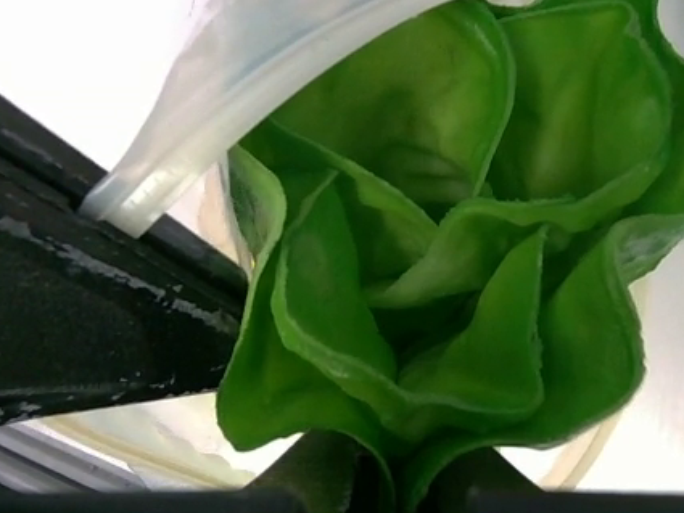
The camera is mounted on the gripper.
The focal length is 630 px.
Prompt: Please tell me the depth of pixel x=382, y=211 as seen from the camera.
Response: Roughly 9.3 centimeters.

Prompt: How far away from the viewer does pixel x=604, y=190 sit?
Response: Depth: 8.3 centimeters.

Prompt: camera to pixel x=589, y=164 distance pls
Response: 9.4 centimeters or so.

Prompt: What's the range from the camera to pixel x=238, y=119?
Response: Maybe 7.8 centimeters.

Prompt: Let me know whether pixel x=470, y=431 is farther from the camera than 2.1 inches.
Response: Yep

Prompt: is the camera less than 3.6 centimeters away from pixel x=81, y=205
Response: Nope

